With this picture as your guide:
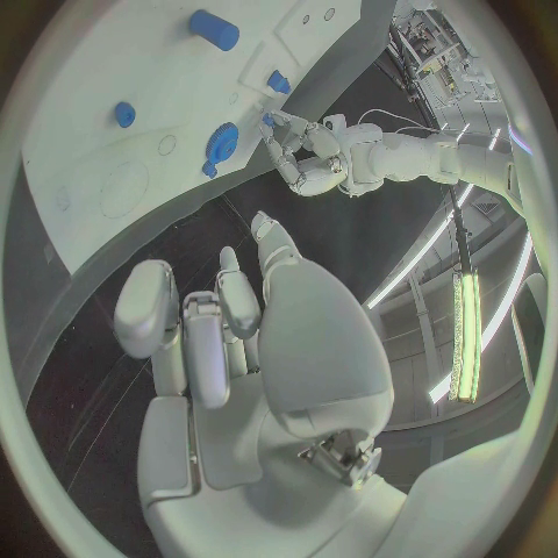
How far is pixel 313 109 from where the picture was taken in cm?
39.5

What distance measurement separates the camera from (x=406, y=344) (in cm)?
203.3

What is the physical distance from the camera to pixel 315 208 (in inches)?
32.28

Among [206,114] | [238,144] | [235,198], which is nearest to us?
[206,114]

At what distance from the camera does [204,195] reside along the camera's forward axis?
1.026 ft

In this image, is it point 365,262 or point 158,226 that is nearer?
point 158,226

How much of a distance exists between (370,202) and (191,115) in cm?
88.5

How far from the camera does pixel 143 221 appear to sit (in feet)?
0.63

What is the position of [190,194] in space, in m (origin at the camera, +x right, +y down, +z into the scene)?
(-0.163, -0.132, 0.266)

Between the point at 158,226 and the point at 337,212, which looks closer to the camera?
the point at 158,226

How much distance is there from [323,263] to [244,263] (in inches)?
19.88

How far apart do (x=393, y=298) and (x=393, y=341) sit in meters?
0.66

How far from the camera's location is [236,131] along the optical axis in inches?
8.12

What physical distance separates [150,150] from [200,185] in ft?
0.52

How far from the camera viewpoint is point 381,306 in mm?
2735

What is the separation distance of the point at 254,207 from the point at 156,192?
0.75 m

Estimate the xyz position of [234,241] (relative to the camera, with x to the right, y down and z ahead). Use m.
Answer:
(-0.219, -0.170, 0.860)

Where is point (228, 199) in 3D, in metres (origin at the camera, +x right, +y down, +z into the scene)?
(-0.269, -0.383, 0.877)

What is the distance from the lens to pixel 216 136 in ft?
0.60

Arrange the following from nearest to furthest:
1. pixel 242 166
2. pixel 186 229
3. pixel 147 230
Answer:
pixel 147 230
pixel 242 166
pixel 186 229

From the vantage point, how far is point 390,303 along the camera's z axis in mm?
2571

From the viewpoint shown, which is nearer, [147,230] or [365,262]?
[147,230]

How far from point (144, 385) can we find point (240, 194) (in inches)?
36.50
